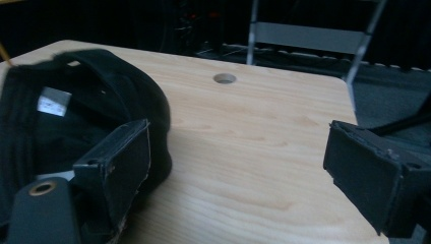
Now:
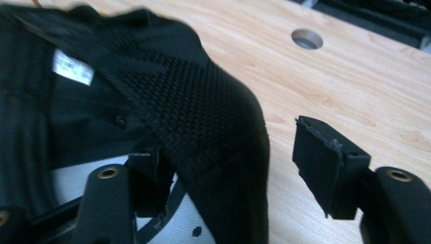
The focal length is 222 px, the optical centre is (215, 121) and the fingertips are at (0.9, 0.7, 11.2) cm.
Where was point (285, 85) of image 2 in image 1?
[210, 107]
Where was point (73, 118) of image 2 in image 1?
[52, 138]
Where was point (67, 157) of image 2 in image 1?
[46, 166]
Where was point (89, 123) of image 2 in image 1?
[63, 141]
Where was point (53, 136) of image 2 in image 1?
[37, 152]
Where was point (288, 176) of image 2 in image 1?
[217, 158]
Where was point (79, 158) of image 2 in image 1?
[55, 168]
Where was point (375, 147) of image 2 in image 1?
[277, 130]
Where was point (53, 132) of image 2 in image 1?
[37, 149]
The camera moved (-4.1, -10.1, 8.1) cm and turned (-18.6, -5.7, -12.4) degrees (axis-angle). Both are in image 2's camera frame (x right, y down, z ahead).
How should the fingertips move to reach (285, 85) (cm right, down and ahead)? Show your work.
Same point in image 1: (210, 107)
Lens distortion: small
With the camera's turn undone = (210, 107) rotated by (18.6, 5.7, 12.4) degrees = (244, 32)
Shift in y = 32 - 85 = -53 px
Pixels from centre = 32 - 121 = -89 px
Depth = (focal length · move down - pixels from centre · move ahead) / shift = (222 · (-10.1) - (-89) · 8.1) / (-53) = (-2242.2 - (-720.9)) / (-53) = -1521.3 / (-53) = 28.7 cm
Right of the camera = (x - centre x) · depth / focal length = (285 - 215) · 28.7 / 222 = 9.0 cm
Down from the camera = (y - centre y) · depth / focal length = (85 - 121) · 28.7 / 222 = -4.7 cm
Offset = (right, down, depth) - fingertips = (9.0, -4.7, 28.7) - (0.9, 0.7, 11.2) = (8.1, -5.4, 17.5) cm
Between the fingers? no
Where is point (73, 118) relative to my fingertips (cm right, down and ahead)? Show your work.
Same point in image 1: (52, 138)
Lens distortion: small
With the camera's turn undone = (52, 138) rotated by (18.6, 5.7, 12.4) degrees = (84, 33)
Shift in y = 33 - 118 = -85 px
Pixels from centre = 33 - 121 = -88 px
Depth = (focal length · move down - pixels from centre · move ahead) / shift = (222 · (-10.1) - (-88) · 8.1) / (-85) = (-2242.2 - (-712.8)) / (-85) = -1529.4 / (-85) = 18.0 cm
Right of the camera = (x - centre x) · depth / focal length = (73 - 215) · 18.0 / 222 = -11.5 cm
Down from the camera = (y - centre y) · depth / focal length = (118 - 121) · 18.0 / 222 = -0.2 cm
Offset = (right, down, depth) - fingertips = (-11.5, -0.2, 18.0) - (0.9, 0.7, 11.2) = (-12.4, -0.9, 6.8) cm
Between the fingers? no
